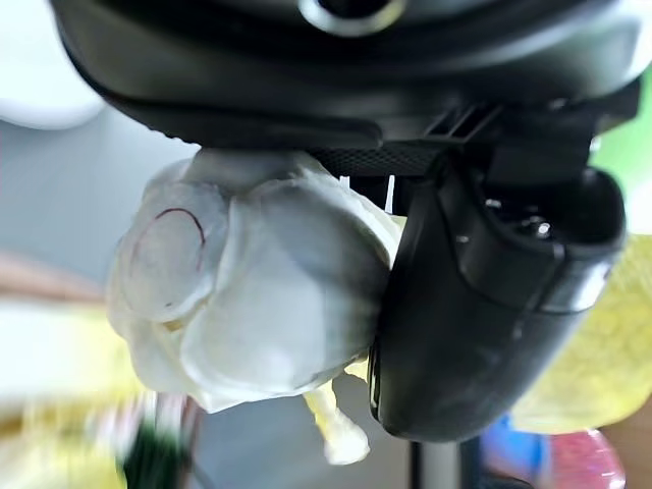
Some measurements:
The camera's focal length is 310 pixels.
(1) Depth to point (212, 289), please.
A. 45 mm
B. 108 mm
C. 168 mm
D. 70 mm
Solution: D. 70 mm
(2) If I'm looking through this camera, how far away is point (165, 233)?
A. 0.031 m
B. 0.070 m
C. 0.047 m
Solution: B. 0.070 m
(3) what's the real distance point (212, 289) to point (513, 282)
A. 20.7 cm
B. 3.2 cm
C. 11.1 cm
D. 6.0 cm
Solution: D. 6.0 cm
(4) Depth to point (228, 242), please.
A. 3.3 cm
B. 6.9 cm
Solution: B. 6.9 cm
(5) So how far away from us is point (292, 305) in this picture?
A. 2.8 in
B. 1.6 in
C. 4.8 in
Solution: A. 2.8 in
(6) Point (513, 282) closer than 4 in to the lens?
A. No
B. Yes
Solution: B. Yes
